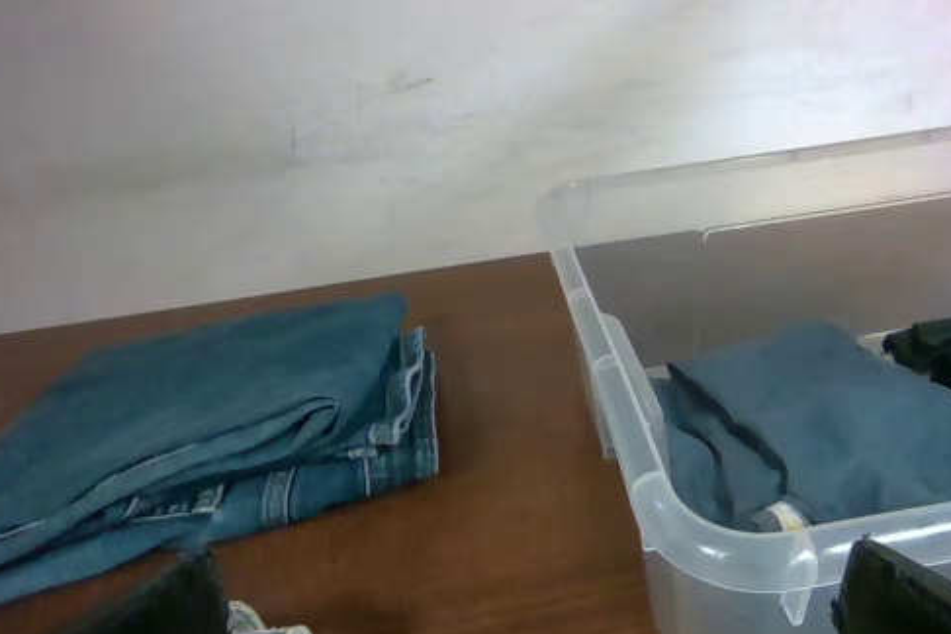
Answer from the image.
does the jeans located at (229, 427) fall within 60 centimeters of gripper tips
Yes.
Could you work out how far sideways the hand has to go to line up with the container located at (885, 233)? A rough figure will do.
Right by 22 centimeters.
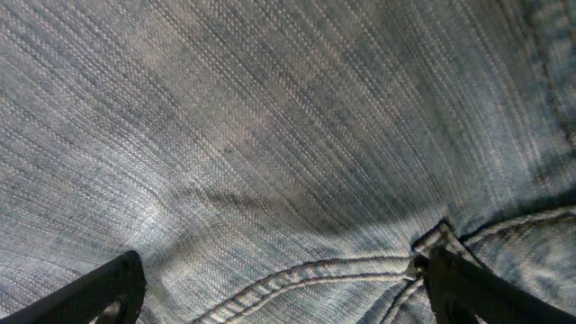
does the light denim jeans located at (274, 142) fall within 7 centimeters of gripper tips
Yes.
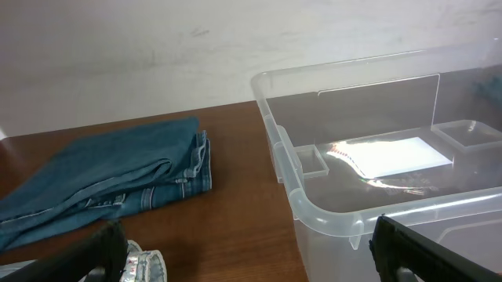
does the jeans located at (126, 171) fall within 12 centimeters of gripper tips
No.
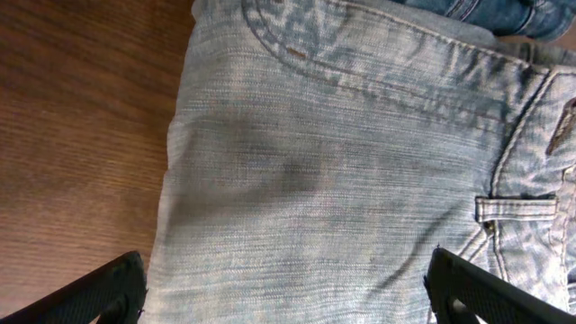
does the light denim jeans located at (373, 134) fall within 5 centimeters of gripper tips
No.
